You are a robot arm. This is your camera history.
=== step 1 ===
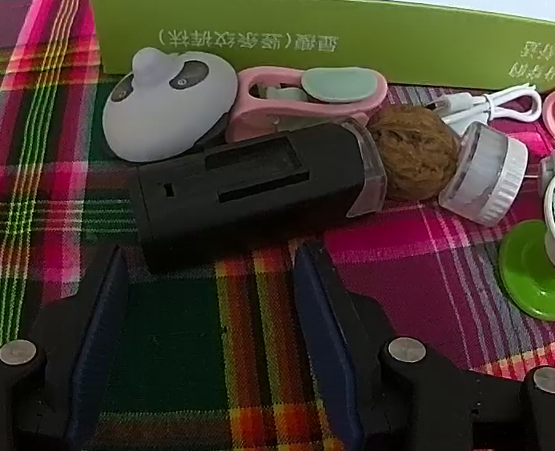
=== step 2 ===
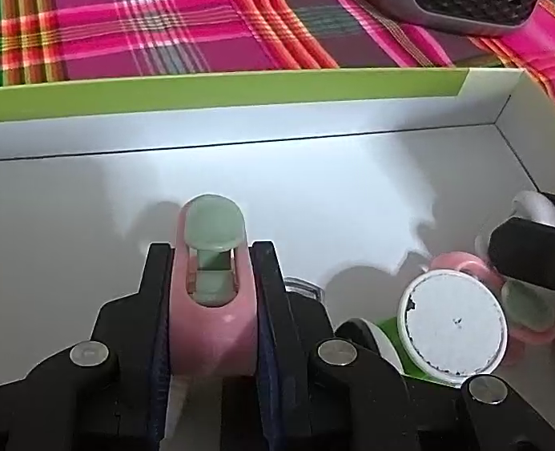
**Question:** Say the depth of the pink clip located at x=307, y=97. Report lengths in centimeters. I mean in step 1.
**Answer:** 13.9 cm

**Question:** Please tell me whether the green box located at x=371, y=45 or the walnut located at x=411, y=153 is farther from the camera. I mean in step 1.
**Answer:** the green box

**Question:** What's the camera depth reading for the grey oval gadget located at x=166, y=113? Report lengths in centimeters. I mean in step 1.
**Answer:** 13.4 cm

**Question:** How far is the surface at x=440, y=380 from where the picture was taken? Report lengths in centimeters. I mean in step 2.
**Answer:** 11.7 cm

